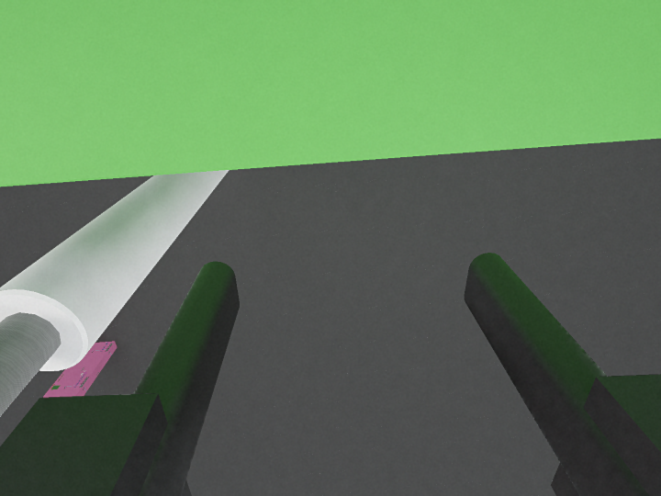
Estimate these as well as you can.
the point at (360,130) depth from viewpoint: 10.8in
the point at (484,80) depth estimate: 10.3in
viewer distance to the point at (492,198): 50.1in
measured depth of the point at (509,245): 53.4in
